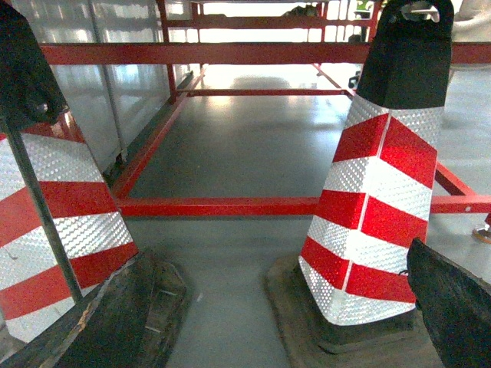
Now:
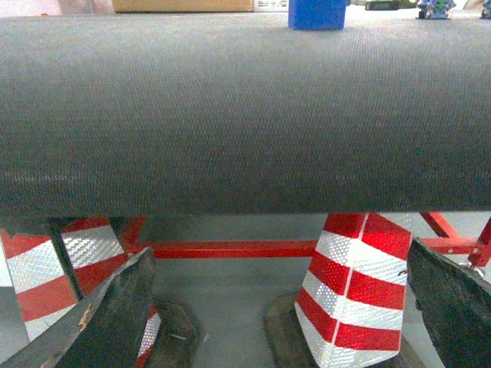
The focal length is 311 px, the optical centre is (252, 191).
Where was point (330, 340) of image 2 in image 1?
[340, 286]
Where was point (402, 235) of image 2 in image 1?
[426, 155]
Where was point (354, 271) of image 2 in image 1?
[370, 198]
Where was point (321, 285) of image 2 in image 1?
[330, 226]
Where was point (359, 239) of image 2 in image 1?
[377, 156]
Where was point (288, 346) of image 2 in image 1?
[291, 304]
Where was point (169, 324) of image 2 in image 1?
[159, 279]
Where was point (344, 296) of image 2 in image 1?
[358, 229]
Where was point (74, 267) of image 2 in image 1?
[40, 177]
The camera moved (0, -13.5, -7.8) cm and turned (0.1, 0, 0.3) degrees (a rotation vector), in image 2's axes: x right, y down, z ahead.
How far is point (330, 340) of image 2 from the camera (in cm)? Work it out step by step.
Same point in image 1: (340, 286)
Lens distortion: small
Corrected for the turn = (340, 286) rotated by (-0.1, 0, -0.3) degrees = (341, 286)
Disparity in y = 286 - 340 = -54 px
Pixels from centre = 286 - 191 = 95 px
Depth = (focal length * move down - pixels from centre * move ahead) / disparity = (311 * (-13.5) - 95 * (-7.8)) / (-54) = (-4198.5 - (-741)) / (-54) = -3457.5 / (-54) = 64.0 cm
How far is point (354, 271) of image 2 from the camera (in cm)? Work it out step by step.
Same point in image 1: (370, 198)
Lens distortion: small
Corrected for the turn = (370, 198) rotated by (-0.1, 0, -0.3) degrees = (370, 198)
Disparity in y = 198 - 271 = -73 px
Pixels from centre = 198 - 191 = 7 px
Depth = (focal length * move down - pixels from centre * move ahead) / disparity = (311 * (-13.5) - 7 * (-7.8)) / (-73) = (-4198.5 - (-54.6)) / (-73) = -4143.9 / (-73) = 56.8 cm
